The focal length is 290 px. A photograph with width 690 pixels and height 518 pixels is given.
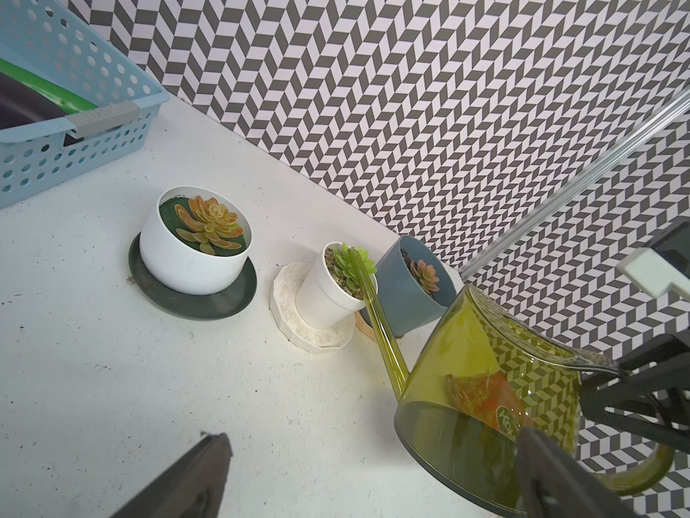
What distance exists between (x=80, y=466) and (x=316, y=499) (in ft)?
0.647

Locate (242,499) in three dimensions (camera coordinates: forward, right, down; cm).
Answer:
(24.1, -8.9, 19.4)

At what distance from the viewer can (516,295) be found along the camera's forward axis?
0.916 m

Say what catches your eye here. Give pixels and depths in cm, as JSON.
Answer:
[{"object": "green succulent", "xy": [342, 267], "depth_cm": 38.4}, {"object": "pale saucer", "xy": [294, 315], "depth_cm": 39.7}, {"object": "small white pot", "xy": [327, 296], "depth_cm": 36.6}]

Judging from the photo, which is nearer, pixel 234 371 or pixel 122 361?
pixel 122 361

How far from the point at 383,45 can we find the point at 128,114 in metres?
0.449

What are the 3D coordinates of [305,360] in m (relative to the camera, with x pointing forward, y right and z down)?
(0.373, -0.050, 0.125)

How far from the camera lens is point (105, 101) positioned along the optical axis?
386 millimetres

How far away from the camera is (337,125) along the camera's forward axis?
63.6 cm

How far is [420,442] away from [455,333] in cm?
10.6

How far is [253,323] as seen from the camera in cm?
35.6

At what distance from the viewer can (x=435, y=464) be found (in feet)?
0.872

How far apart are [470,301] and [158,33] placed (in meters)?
0.603

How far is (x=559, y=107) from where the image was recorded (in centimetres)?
69.8

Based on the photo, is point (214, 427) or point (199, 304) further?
point (199, 304)

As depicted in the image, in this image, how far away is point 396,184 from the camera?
2.510 ft

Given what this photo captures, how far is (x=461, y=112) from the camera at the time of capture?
669 millimetres

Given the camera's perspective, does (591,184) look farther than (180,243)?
Yes
